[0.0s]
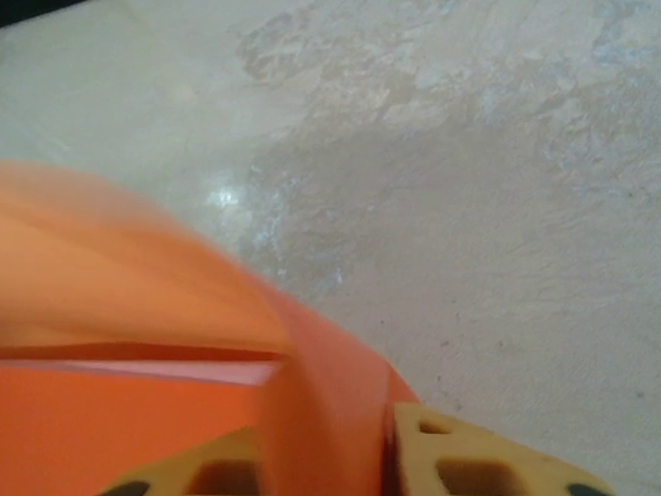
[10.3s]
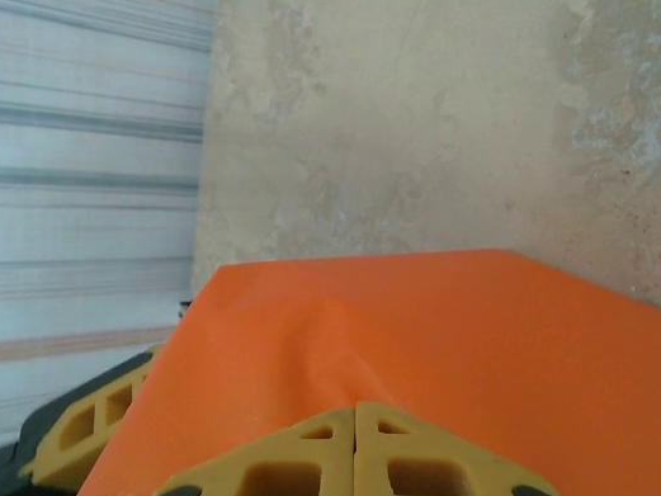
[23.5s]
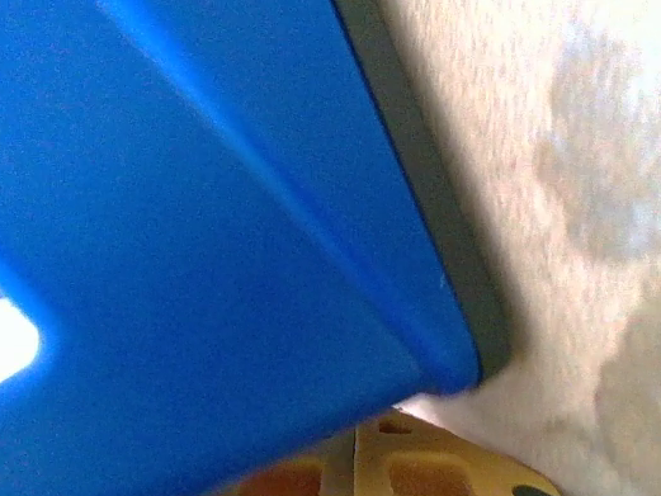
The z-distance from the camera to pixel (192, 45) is 5 cm.
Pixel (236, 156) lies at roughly 5 cm from the camera.
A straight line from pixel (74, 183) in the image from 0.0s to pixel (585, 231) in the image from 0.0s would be 38 cm long.
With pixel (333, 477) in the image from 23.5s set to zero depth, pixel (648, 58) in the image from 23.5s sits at -3 cm.
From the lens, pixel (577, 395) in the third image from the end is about 21 cm away.
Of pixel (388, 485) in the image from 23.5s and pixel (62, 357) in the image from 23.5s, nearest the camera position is pixel (62, 357) in the image from 23.5s.
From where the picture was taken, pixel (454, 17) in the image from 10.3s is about 28 cm away.
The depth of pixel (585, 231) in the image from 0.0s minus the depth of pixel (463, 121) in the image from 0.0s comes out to -6 cm.
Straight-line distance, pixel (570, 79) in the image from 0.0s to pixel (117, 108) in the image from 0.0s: 37 cm.
